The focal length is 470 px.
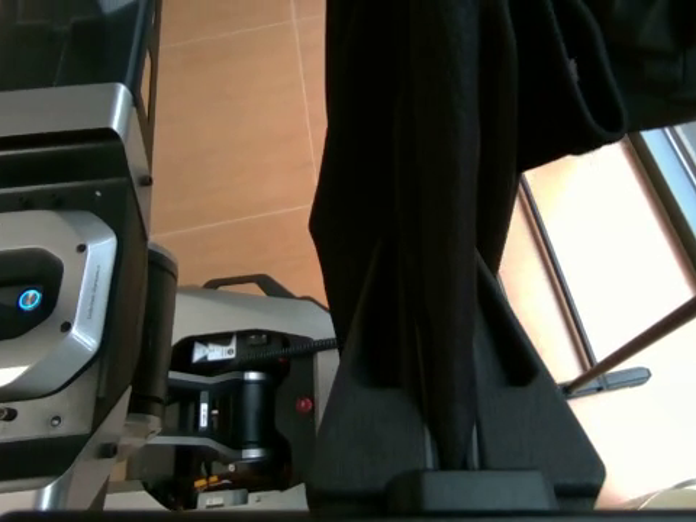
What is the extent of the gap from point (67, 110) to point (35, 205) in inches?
3.22

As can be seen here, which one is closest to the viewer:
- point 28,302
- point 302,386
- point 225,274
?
point 28,302

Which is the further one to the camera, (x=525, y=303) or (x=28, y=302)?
(x=525, y=303)

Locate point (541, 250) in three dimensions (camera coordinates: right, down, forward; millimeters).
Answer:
(529, -29, 1231)

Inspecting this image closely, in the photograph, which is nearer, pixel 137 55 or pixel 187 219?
pixel 137 55

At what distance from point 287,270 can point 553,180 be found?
2.614ft

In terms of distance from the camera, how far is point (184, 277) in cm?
133.1

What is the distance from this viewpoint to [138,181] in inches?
16.49

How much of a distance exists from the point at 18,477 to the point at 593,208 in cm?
133.1

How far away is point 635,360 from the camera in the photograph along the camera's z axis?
3.569 ft

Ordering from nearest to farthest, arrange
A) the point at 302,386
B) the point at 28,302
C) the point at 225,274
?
the point at 28,302 < the point at 302,386 < the point at 225,274

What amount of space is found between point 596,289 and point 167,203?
123.6 centimetres

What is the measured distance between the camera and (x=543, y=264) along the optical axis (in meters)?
1.215

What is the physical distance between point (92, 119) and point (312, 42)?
1.387 metres

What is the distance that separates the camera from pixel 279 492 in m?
0.899

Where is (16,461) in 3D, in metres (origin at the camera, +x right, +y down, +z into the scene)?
(-0.209, 0.127, 0.313)

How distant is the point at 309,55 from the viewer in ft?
5.276

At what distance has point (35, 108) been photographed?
411 mm

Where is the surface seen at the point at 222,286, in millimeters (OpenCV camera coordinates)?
(-278, 58, 1086)

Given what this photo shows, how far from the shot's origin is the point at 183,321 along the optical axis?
3.336ft

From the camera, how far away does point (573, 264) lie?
1.198m

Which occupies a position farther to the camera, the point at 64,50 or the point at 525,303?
the point at 525,303

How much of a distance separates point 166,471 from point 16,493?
2.684 feet
